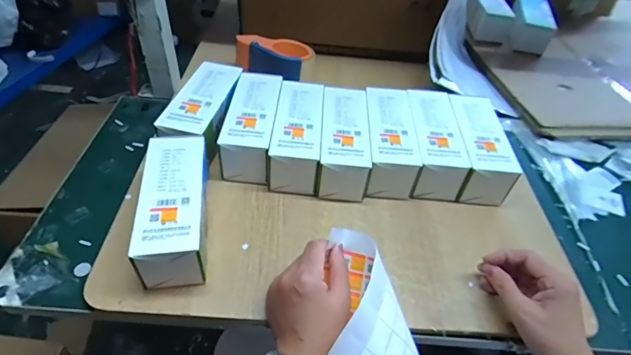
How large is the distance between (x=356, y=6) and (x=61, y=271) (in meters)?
0.757

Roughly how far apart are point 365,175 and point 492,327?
0.774 feet

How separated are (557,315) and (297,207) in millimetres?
325

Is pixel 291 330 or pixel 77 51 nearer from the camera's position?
pixel 291 330

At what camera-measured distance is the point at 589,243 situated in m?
0.561

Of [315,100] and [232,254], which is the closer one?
[232,254]

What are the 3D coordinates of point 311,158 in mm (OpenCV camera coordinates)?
(-6, -25, 510)

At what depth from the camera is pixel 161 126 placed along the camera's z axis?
1.707 ft

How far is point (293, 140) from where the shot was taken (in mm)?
529

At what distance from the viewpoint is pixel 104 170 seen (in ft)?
1.893

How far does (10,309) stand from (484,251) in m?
0.573

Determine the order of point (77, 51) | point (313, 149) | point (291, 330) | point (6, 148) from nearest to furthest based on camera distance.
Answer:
point (291, 330) < point (313, 149) < point (6, 148) < point (77, 51)

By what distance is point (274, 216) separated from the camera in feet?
1.721

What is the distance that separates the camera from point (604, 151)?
0.719m

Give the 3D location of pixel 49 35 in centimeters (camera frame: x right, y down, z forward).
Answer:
(-129.5, -68.9, 187.7)

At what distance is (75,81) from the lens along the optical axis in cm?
204.2

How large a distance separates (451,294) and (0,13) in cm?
191.6

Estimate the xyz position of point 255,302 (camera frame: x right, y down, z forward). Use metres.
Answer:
(-0.068, 0.141, 0.435)

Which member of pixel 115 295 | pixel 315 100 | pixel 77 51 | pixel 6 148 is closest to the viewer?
pixel 115 295

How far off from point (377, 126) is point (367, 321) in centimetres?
30.1

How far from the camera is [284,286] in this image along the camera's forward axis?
0.383 m

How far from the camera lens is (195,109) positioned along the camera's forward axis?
55.5 cm

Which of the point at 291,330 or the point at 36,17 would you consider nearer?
the point at 291,330
